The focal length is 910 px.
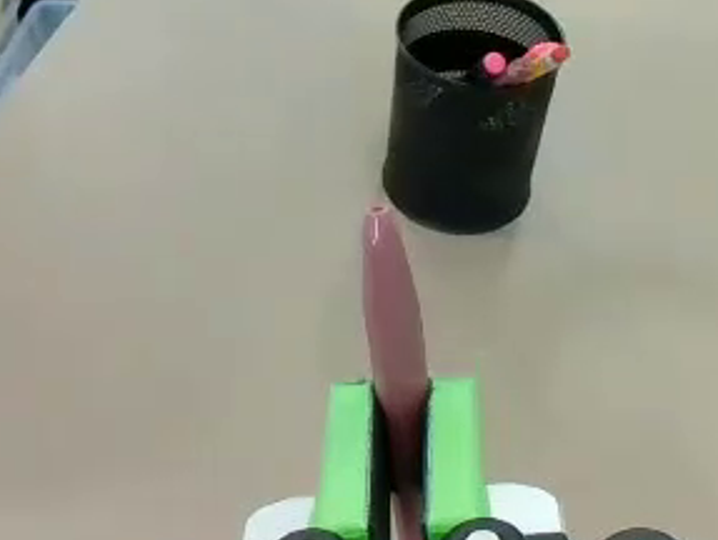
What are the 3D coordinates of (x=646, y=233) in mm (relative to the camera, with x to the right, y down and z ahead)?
(155, -18, 473)

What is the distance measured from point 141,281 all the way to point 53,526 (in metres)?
0.13

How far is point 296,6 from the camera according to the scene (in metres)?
0.59

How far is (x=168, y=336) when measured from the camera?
424 mm

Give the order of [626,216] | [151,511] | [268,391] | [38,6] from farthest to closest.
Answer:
[38,6]
[626,216]
[268,391]
[151,511]

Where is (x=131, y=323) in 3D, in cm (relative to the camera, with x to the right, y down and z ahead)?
(-10.9, 2.7, 42.7)

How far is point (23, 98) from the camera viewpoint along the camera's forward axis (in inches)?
20.64

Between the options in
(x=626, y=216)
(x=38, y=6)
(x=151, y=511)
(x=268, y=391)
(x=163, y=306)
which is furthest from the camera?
(x=38, y=6)

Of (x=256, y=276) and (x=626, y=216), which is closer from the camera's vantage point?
(x=256, y=276)

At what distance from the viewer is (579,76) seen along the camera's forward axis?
1.823ft

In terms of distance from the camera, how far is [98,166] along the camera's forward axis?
19.33 inches

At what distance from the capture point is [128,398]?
401mm

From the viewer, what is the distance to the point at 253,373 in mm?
413

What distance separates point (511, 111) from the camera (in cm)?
40.7

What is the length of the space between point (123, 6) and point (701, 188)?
1.292ft

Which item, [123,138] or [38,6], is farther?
[38,6]

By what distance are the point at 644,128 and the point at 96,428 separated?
1.169 feet

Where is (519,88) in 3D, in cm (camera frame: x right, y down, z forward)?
(7.1, -8.1, 39.5)

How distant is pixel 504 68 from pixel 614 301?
13.9 cm

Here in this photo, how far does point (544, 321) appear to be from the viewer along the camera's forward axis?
0.43 metres

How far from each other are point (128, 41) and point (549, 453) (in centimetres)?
36.9

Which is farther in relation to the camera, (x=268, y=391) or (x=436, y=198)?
(x=436, y=198)

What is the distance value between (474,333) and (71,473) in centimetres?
19.7
